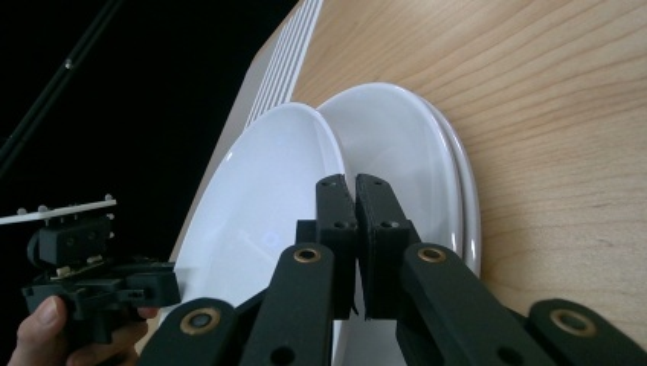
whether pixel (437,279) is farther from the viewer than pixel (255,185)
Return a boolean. false
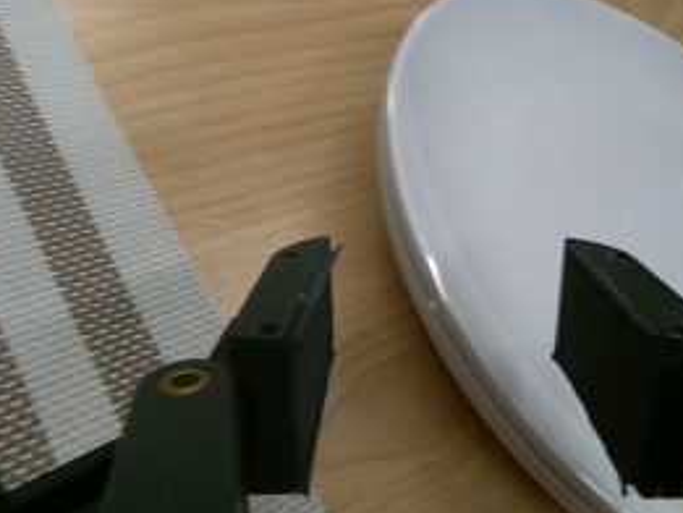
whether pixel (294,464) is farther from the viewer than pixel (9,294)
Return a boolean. false
